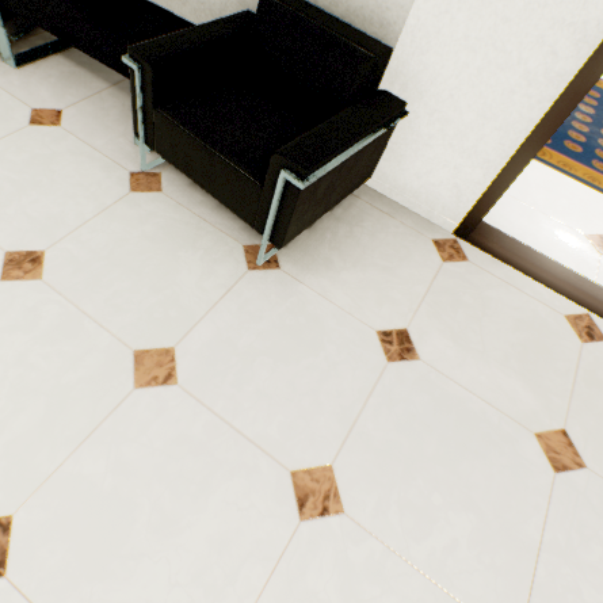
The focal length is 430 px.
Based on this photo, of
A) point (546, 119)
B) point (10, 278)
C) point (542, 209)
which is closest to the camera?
point (10, 278)

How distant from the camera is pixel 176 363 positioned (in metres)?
1.69

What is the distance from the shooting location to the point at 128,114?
244cm

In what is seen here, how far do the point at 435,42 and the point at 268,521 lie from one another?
2.07 meters

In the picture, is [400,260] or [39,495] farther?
[400,260]

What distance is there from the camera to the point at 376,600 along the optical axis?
4.75ft

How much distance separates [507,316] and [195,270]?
1550 mm

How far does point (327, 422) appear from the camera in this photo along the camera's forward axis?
1728 millimetres

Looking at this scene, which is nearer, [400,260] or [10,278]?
[10,278]

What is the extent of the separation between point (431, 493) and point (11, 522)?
1.42 meters

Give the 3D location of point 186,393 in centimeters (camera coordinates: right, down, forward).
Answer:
(-45, 35, 164)

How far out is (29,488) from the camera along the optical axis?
1332mm

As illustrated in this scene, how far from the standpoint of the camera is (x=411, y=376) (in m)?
1.94

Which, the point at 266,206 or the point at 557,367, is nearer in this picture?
the point at 266,206

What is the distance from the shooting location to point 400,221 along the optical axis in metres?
2.49

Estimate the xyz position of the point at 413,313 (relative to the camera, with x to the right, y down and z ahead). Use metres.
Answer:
(0.52, 0.05, 2.14)

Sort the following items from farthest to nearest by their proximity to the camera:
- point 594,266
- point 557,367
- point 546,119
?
point 594,266
point 557,367
point 546,119

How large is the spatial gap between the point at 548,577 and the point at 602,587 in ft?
0.65

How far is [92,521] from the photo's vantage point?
1.34m

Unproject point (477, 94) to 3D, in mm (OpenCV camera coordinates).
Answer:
(783, -941, 2015)

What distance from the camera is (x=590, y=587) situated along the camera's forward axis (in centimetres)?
166

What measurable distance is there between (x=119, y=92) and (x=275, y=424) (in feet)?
7.30

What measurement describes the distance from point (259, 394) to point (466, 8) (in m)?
1.79
